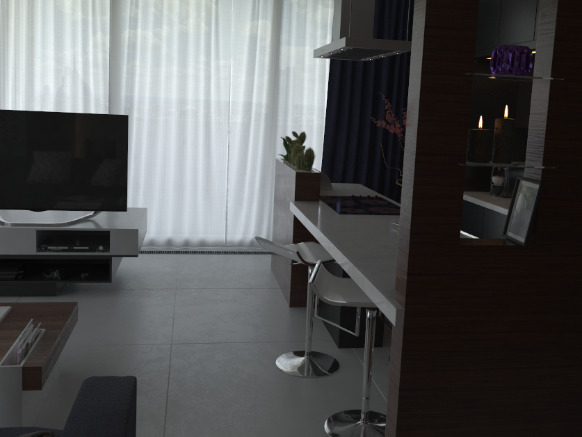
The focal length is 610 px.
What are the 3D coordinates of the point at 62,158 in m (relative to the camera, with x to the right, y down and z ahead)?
(-1.62, -0.43, 4.37)

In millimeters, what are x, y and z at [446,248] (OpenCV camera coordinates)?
(517, 98, 2049)

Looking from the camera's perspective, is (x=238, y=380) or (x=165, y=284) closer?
(x=238, y=380)

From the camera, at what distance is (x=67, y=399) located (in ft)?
9.69

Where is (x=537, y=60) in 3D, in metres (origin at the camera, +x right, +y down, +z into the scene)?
(0.85, -0.54, 2.07)

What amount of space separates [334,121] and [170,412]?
3656mm

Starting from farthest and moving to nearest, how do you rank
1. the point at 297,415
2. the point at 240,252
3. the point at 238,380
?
the point at 240,252 > the point at 238,380 > the point at 297,415

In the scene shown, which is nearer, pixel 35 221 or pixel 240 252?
pixel 35 221

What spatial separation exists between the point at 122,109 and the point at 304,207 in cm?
252

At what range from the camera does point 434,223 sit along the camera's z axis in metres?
2.03

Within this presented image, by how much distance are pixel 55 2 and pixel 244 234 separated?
272cm

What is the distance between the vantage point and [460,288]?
6.84 feet

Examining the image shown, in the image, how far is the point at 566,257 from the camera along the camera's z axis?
213cm

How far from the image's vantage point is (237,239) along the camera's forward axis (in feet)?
19.8

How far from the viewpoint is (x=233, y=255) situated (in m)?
5.77

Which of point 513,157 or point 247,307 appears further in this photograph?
point 513,157

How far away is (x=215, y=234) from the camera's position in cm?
599

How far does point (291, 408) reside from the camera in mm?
2952

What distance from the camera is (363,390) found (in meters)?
2.75

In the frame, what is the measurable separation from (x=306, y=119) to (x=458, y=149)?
4.05 meters

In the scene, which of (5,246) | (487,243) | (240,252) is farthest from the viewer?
(240,252)

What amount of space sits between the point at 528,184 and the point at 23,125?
350 centimetres

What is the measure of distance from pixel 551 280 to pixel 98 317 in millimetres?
2889
